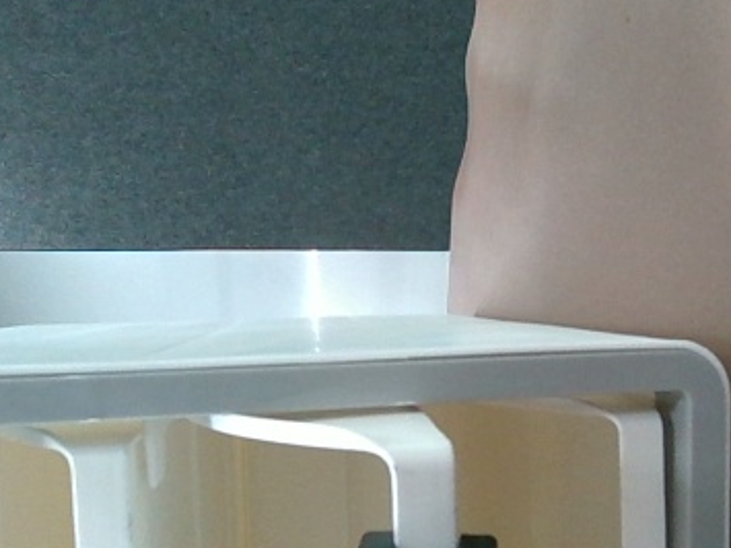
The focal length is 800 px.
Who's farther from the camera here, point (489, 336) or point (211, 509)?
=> point (211, 509)
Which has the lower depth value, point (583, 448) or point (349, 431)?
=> point (349, 431)
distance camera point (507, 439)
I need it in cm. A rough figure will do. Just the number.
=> 24
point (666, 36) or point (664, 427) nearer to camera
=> point (664, 427)
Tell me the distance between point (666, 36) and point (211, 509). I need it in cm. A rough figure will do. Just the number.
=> 22
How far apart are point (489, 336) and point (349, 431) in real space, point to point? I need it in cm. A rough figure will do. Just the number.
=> 8
